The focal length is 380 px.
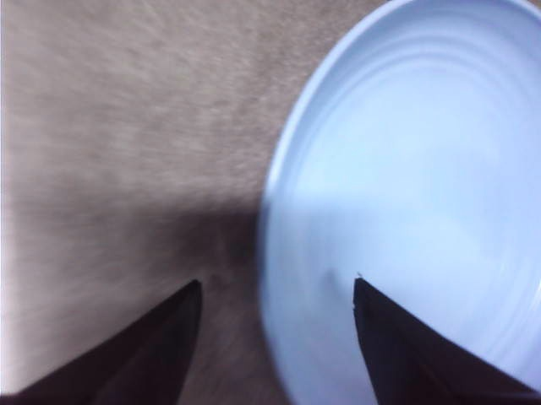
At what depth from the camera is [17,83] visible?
0.353ft

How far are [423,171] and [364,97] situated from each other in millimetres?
43

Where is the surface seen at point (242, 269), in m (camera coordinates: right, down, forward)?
(-0.013, 0.025, 0.141)

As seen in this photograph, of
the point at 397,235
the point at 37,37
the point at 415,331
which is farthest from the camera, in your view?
the point at 397,235

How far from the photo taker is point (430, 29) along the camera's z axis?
0.517 feet

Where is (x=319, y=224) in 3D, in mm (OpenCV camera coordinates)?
(17, 9, 148)

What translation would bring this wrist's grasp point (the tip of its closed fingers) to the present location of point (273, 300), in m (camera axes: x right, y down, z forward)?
(-0.002, 0.008, 0.019)

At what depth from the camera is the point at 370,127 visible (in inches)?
6.07

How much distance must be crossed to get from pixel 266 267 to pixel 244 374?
0.139 feet

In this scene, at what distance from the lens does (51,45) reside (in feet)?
0.361

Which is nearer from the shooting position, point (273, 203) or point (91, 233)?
point (91, 233)

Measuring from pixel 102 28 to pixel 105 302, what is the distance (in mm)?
85

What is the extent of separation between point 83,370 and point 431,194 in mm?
147

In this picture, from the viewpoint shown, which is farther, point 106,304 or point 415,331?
point 106,304

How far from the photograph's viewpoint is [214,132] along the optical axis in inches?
5.21

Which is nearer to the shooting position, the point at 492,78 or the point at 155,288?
the point at 155,288

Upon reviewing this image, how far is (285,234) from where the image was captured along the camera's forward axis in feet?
0.467

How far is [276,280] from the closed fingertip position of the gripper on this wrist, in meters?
0.019

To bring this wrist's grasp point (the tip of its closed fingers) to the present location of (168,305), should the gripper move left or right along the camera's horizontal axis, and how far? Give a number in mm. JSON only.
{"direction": "left", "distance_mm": 30}

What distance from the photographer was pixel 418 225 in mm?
167

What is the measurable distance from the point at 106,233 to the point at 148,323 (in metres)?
0.041

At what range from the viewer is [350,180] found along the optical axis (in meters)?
0.152

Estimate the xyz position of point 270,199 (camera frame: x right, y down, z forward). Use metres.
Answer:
(-0.003, -0.001, 0.141)

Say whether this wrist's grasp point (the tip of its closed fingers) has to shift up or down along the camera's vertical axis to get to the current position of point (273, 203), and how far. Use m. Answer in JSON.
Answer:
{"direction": "up", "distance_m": 0.029}

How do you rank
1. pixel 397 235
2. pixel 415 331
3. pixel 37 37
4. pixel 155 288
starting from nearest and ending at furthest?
1. pixel 415 331
2. pixel 37 37
3. pixel 155 288
4. pixel 397 235

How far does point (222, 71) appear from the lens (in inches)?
5.18

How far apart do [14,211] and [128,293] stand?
41 mm
